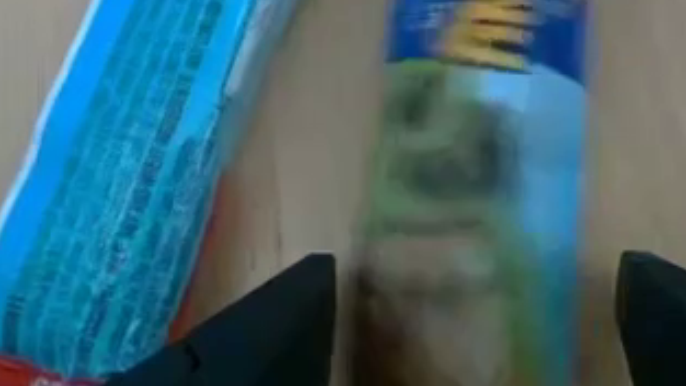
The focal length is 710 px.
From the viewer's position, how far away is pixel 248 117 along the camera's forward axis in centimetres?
12.2

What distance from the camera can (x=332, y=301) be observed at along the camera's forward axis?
0.340 feet

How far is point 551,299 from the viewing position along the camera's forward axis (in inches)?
3.74

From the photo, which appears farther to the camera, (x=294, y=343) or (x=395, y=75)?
(x=395, y=75)

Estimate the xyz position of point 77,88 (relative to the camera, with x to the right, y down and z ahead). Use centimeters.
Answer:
(-4.0, -1.6, 11.0)

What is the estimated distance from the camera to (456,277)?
0.094m

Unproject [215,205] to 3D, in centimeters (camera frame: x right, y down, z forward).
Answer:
(-2.1, 0.2, 12.2)

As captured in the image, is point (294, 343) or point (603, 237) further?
point (603, 237)

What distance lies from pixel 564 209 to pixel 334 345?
4.2 cm

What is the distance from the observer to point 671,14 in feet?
0.382

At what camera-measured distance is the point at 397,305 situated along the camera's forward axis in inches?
3.83

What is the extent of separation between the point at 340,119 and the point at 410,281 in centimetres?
3.7

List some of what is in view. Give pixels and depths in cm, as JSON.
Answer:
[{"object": "light blue bar", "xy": [167, 91], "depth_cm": 11.1}, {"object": "blue-and-green wrapped bar", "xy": [478, 176], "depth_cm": 9.6}]

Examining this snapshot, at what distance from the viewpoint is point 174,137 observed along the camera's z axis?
0.109 m

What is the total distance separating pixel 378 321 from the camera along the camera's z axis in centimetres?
10.0

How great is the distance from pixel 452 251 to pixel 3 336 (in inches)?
2.61
